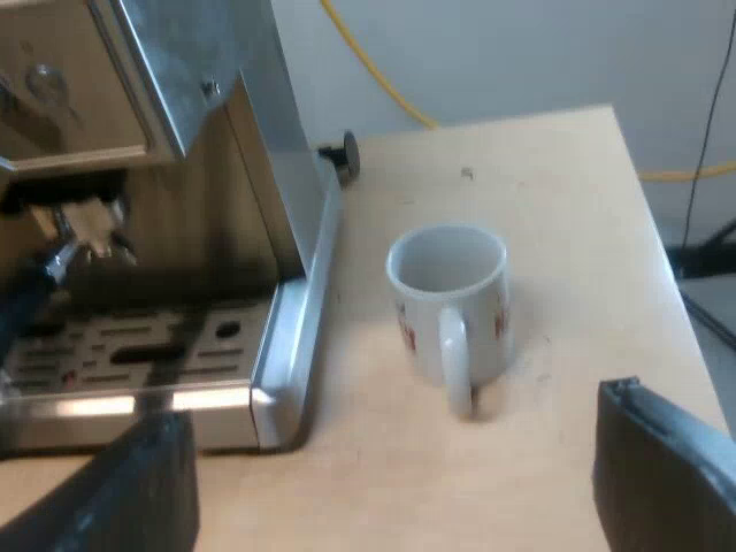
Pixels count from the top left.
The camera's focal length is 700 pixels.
### Please compute the straight-line distance between the point at (224, 139) and the white mug near (449, 301).
[A] 47.1 centimetres
[B] 18.7 centimetres
[C] 74.8 centimetres
[D] 29.7 centimetres
B

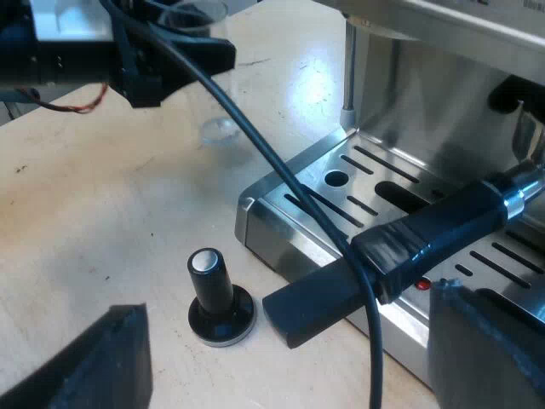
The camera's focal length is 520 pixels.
### Please compute the straight-line distance between the small black tamper near (219, 300) and the slotted steel drip tray near (358, 183).
[A] 9.4 centimetres
[B] 6.3 centimetres
[C] 14.0 centimetres
[D] 4.2 centimetres
C

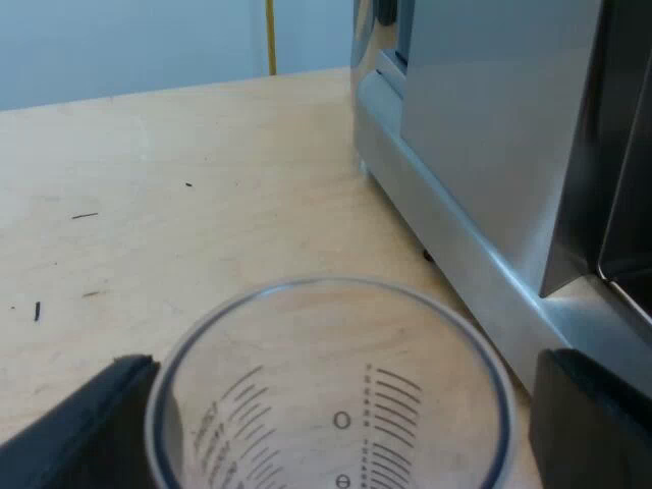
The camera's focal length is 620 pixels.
### Please compute the straight-line distance between the espresso machine near (489, 153) and the point at (138, 20).
[A] 73.8 centimetres
[B] 35.4 centimetres
[C] 24.5 centimetres
[D] 51.1 centimetres
A

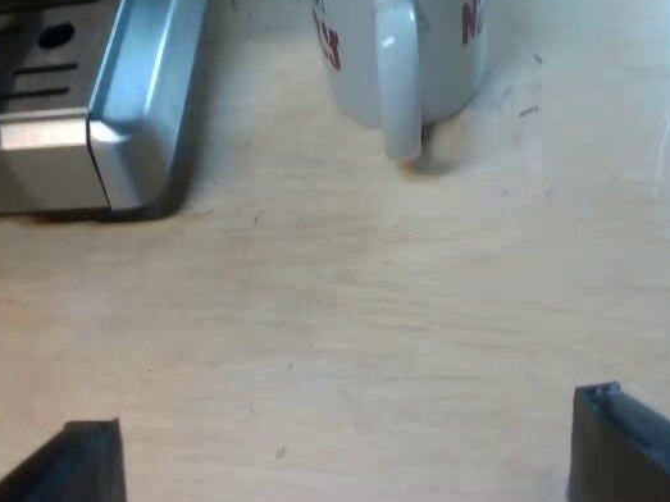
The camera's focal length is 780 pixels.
### Please compute the straight-line distance between the point at (80, 446) and the mug near (400, 39).
[A] 25.1 centimetres
[B] 13.2 centimetres
A

